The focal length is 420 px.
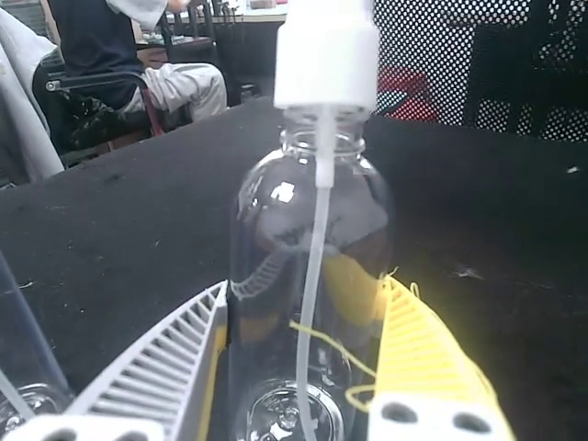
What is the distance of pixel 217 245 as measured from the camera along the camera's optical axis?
0.839 feet

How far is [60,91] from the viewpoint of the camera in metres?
1.49

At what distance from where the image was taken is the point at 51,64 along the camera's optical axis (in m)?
1.44

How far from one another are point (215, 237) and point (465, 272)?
5.72 inches

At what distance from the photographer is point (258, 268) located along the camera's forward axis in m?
0.11

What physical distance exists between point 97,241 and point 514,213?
0.857ft

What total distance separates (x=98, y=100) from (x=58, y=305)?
1512 millimetres

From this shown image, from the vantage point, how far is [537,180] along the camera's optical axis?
0.945ft

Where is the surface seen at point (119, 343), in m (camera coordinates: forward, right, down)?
(0.192, -0.075, 0.058)

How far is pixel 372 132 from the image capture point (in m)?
0.40

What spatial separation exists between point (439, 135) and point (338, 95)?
30.6cm

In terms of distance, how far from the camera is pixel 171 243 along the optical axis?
26.1 centimetres

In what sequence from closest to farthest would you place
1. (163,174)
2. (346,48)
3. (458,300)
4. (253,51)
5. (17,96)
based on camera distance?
(346,48), (458,300), (163,174), (17,96), (253,51)

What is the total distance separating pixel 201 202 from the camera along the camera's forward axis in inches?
12.04

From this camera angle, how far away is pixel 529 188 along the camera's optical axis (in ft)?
0.92

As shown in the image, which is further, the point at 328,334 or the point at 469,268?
the point at 469,268

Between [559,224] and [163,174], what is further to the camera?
[163,174]

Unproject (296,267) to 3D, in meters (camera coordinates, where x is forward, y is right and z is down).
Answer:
(0.103, 0.003, 0.013)

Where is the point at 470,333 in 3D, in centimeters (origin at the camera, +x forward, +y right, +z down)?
(18.3, 8.1, 5.1)

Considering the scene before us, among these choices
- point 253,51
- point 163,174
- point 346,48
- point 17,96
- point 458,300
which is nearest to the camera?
point 346,48

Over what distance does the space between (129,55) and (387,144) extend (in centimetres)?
142.5

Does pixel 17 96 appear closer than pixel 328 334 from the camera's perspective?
No
